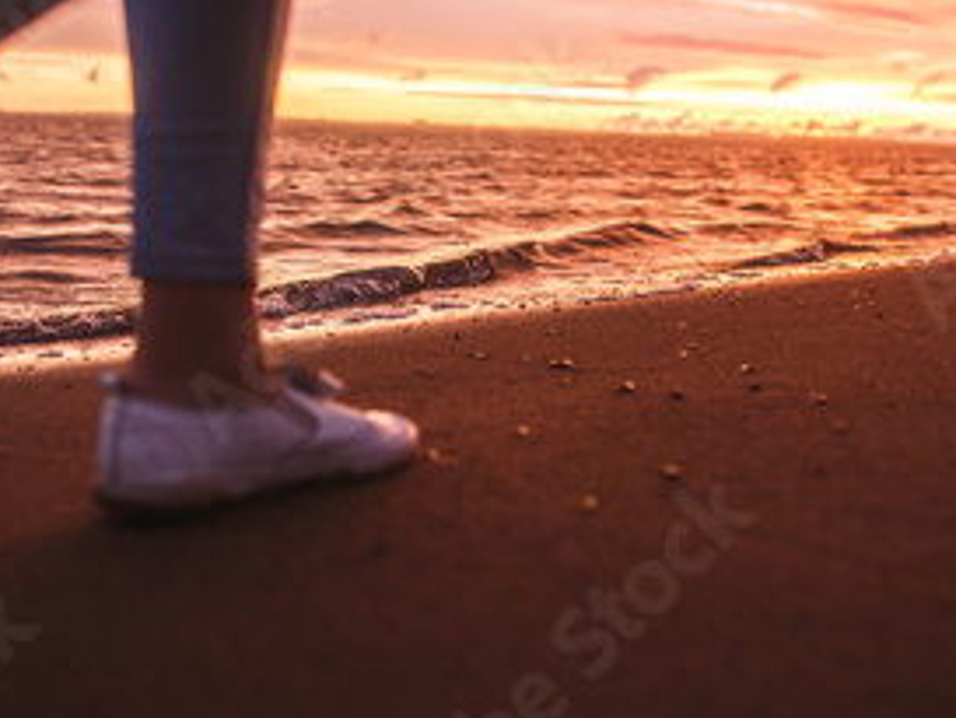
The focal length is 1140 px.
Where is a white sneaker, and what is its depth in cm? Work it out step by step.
Position in the image: (239, 446)
Edges: (103, 464), (414, 429)
Size in pixels = √((414 − 103)² + (464 − 429)²) = 313 px
Real size ≈ 24.0 cm
Depth = focal length × real size / size in pixels = 1140 × 24.0 / 313 = 87.4 cm
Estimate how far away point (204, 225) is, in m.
0.855
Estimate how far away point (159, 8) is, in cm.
85.6
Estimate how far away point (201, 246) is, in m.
0.855
